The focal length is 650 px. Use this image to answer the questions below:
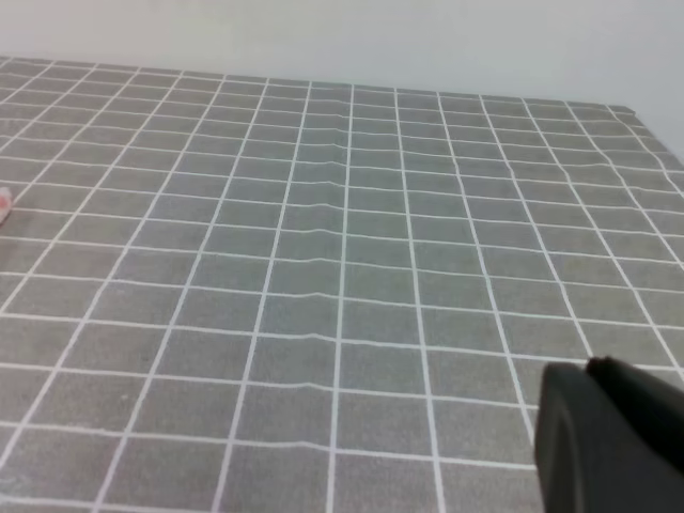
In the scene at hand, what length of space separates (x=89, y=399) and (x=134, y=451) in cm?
4.5

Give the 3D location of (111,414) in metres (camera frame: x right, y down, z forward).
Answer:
(-0.113, 0.072, 0.338)

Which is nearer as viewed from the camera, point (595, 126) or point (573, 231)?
point (573, 231)

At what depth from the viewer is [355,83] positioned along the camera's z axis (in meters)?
0.815

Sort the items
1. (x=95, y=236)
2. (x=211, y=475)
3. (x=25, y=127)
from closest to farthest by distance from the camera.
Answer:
(x=211, y=475), (x=95, y=236), (x=25, y=127)

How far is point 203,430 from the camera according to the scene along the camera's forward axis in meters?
0.334

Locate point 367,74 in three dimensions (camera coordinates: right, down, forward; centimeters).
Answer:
(4.6, -25.0, 80.9)

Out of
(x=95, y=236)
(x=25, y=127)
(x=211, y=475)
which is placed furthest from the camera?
(x=25, y=127)

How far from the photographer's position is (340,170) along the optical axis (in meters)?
0.609

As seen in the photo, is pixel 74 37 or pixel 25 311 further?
pixel 74 37

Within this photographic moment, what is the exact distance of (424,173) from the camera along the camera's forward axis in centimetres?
61.8

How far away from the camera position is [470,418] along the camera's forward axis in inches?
14.04

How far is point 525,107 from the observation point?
80.1 centimetres

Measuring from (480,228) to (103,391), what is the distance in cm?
32.6

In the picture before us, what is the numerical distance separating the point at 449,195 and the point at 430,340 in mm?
213

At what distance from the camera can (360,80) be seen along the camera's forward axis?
2.669 ft

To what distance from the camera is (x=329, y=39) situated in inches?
30.83

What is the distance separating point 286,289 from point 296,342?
2.23 inches

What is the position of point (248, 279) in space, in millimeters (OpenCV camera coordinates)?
(-57, 3, 450)

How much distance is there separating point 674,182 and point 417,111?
0.281 meters

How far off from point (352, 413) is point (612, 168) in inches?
17.99

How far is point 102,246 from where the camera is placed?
0.468 m

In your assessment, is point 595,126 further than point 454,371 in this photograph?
Yes
